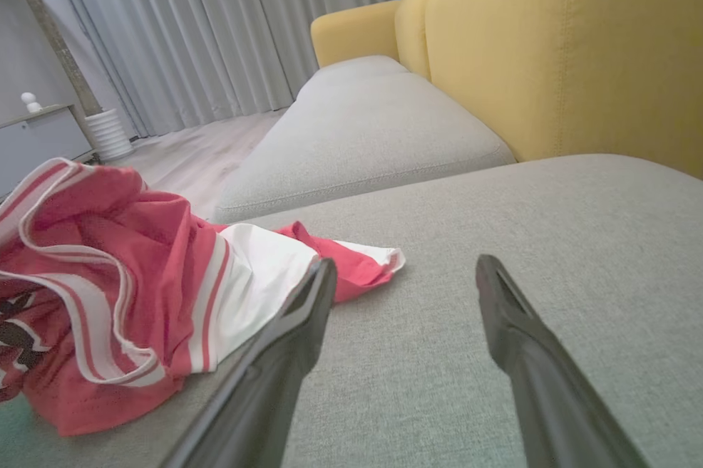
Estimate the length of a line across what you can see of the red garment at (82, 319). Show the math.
Physical span ≈ 15.5 cm
Edge pixels: (47, 419), (135, 172)
Span in pixels = √((135 − 47)² + (419 − 172)²) = 262 px
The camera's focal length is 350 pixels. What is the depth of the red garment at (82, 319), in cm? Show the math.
Distance = focal length × physical span / span in pixels = 350 × 15.5 / 262 = 20.7 cm
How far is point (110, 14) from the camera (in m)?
2.92
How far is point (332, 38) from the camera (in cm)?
249.7
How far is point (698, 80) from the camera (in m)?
0.50
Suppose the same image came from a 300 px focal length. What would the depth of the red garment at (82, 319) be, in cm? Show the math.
Distance = focal length × physical span / span in pixels = 300 × 15.5 / 262 = 17.7 cm
